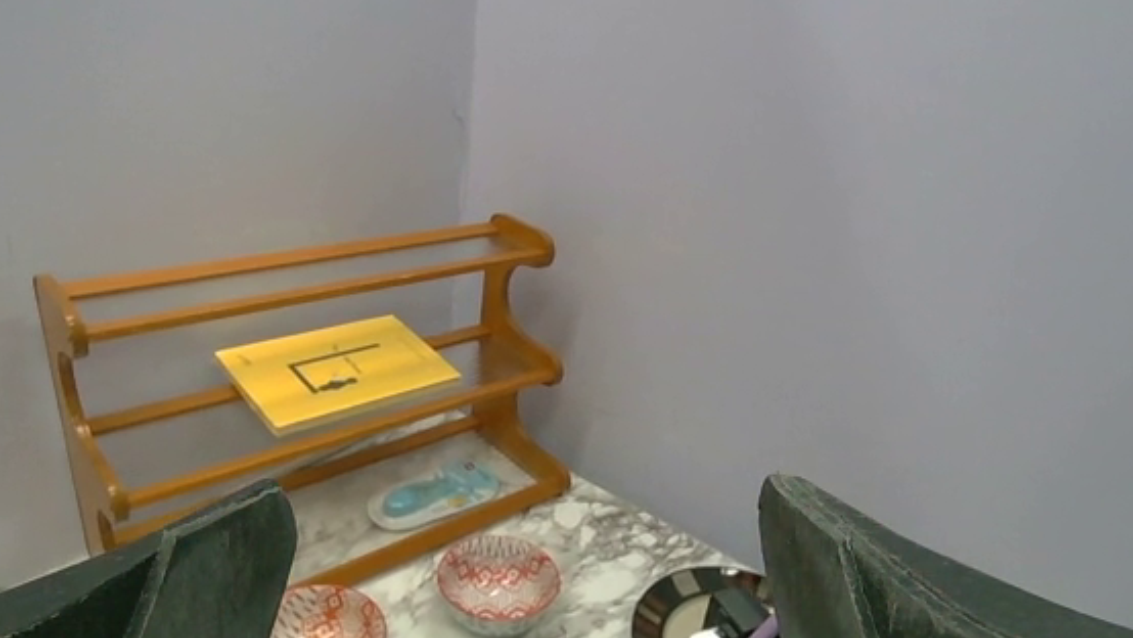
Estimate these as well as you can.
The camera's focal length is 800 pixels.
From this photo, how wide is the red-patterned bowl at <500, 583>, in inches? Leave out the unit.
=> 5
